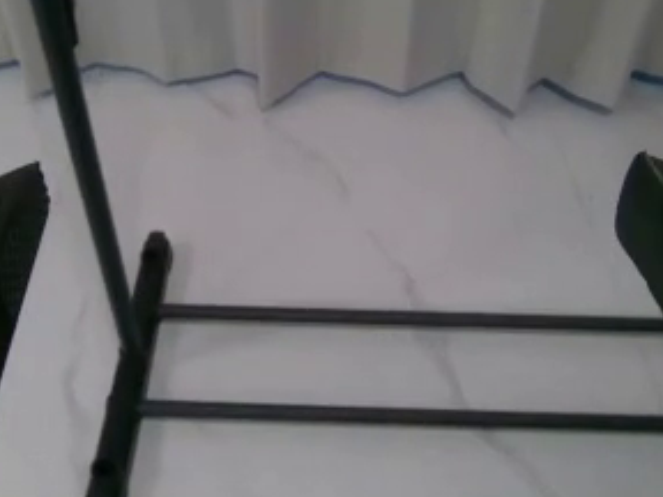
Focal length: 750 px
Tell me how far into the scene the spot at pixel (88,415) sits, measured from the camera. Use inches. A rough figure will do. I'd say 34 in.
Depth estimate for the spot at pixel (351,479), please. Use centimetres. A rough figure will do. Around 84 cm.
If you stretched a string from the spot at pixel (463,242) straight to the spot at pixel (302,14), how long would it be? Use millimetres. I get 474 mm.
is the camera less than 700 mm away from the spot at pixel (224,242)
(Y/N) N.
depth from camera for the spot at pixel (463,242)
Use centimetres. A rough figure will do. About 111 cm from the camera.
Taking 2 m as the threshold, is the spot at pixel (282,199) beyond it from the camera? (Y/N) N.
